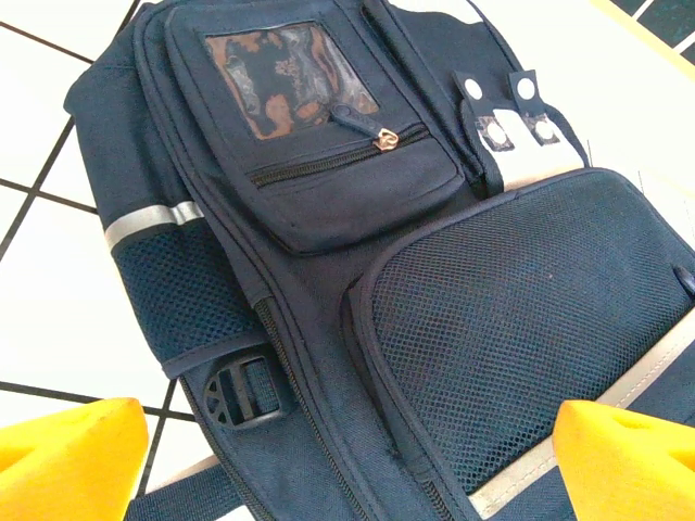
Suppose you drive the end effector forward by 0.1 metres. Would you still come up short of the black plastic buckle at pixel (244, 393)? (Y/N)
N

How far do I shift left or right to line up with the black plastic buckle at pixel (244, 393) in metres?
0.05 metres to the left

